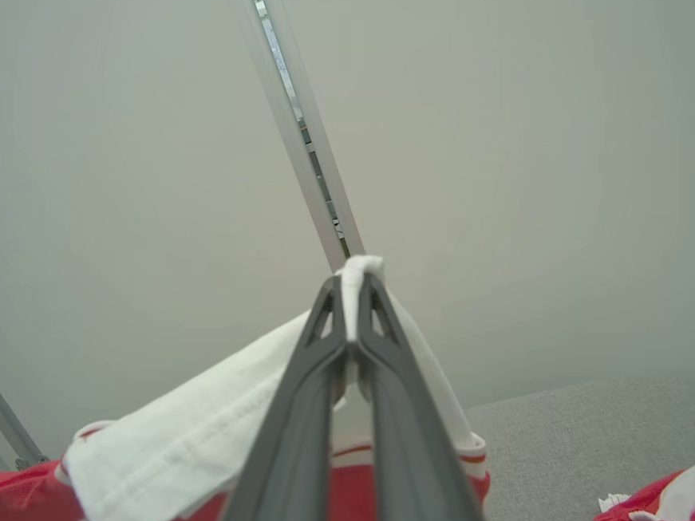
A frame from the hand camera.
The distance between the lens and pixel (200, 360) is 895 mm.
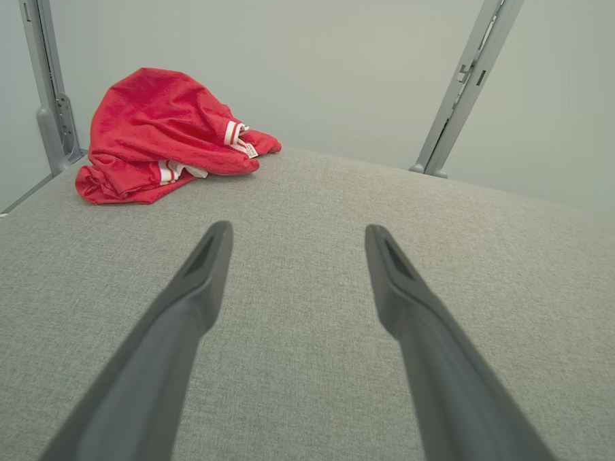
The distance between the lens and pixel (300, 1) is 682 mm.
